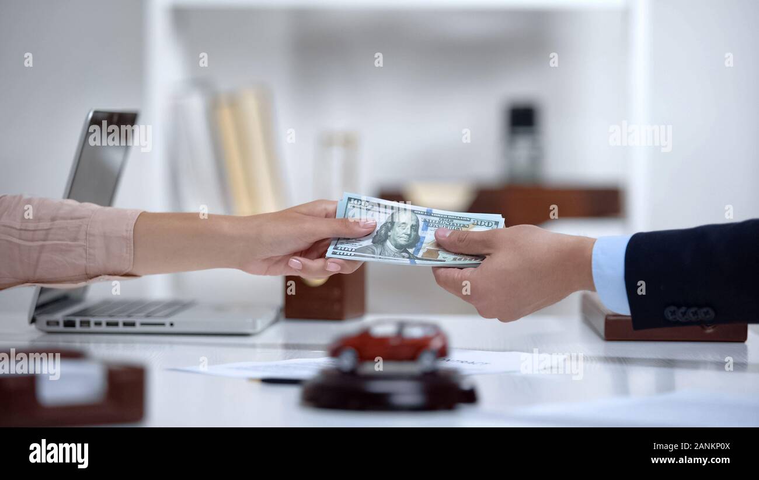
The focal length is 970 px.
deeper object, the white paper document @ (318, 363) vs the laptop @ (129, 310)	The laptop.
